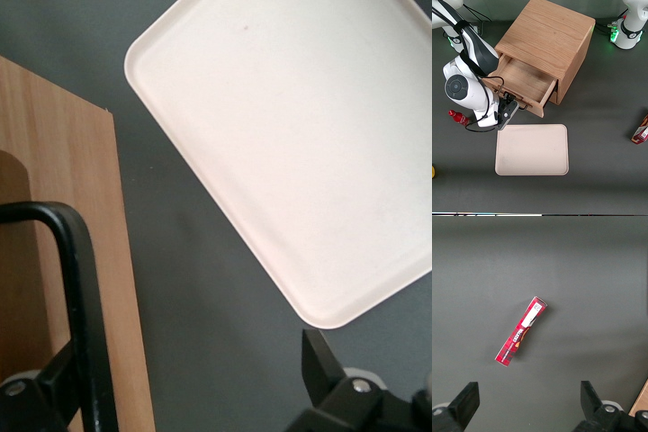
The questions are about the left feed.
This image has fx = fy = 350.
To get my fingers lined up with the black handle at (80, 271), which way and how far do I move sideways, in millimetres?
Left: 39 millimetres.
